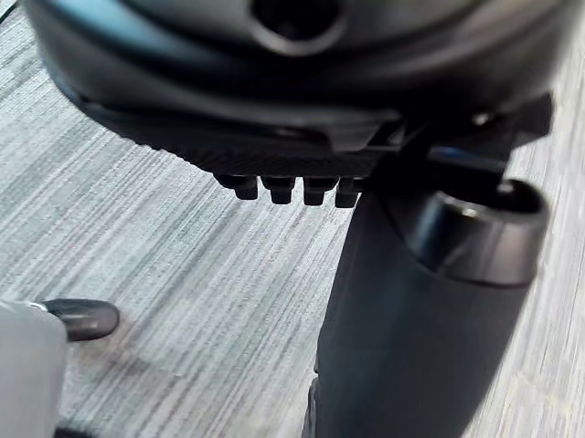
How far is the spot at pixel (93, 363) from where the picture was taken?
Answer: approximately 44.5cm
How far is the spot at pixel (19, 142) from where the picture was taken?
Answer: approximately 44.4cm
How far is the spot at pixel (12, 122) from where the picture was taken?
Answer: approximately 44.3cm
How far is the spot at pixel (555, 404) from where the picture was taken?
Answer: approximately 95.2cm
How far is the spot at pixel (228, 286) from where the picture was taken?
Answer: approximately 54.7cm
